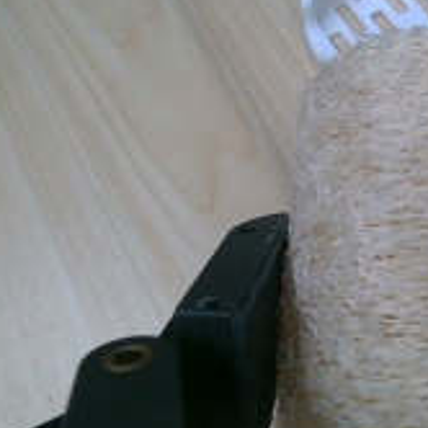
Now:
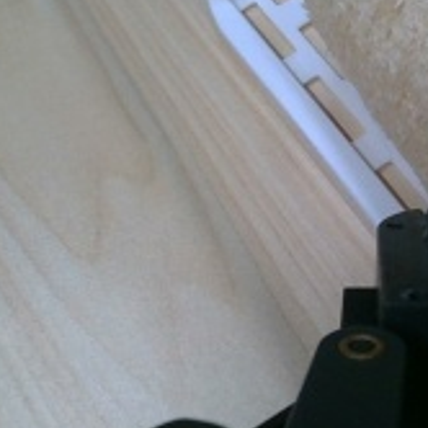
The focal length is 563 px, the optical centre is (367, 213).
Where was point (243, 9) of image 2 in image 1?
[330, 36]
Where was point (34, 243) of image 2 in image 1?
[165, 196]
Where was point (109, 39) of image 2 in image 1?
[225, 51]
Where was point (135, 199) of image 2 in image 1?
[241, 171]
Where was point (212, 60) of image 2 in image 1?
[304, 73]
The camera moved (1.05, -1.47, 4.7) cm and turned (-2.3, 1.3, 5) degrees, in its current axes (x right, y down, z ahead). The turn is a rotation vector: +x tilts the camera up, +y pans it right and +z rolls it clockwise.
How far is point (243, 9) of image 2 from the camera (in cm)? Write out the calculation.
In image 1: (330, 36)
Lens distortion: small
Corrected for the turn = (330, 36) rotated by (2.3, -1.3, -5) degrees = (300, 15)
Disparity in x = 300 - 243 = 57 px
Pixels from centre = 300 - 367 = -67 px
Depth = (focal length * move right - pixels from centre * move ahead) / disparity = (563 * 1.05 - (-67) * 4.7) / 57 = (591.15 - (-314.9)) / 57 = 906.05 / 57 = 15.9 cm
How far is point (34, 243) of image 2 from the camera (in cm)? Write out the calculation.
In image 1: (165, 196)
Lens distortion: small
Corrected for the turn = (165, 196) rotated by (2.3, -1.3, -5) degrees = (148, 192)
Disparity in x = 148 - 34 = 114 px
Pixels from centre = 148 - 367 = -219 px
Depth = (focal length * move right - pixels from centre * move ahead) / disparity = (563 * 1.05 - (-219) * 4.7) / 114 = (591.15 - (-1029.3)) / 114 = 1620.45 / 114 = 14.2 cm
